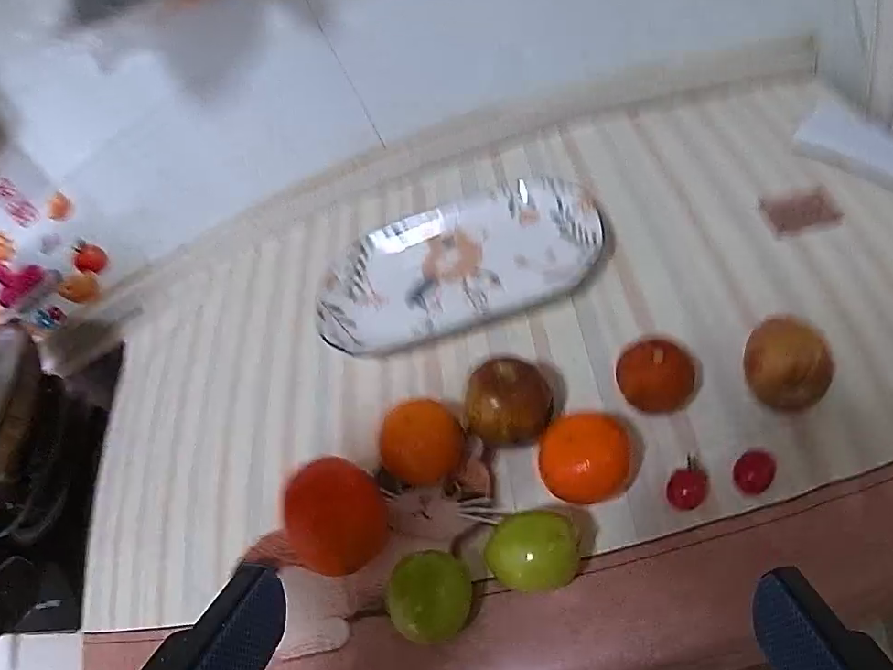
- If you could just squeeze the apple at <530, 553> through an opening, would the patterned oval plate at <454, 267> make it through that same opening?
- no
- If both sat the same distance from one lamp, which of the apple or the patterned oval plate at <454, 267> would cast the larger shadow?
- the patterned oval plate
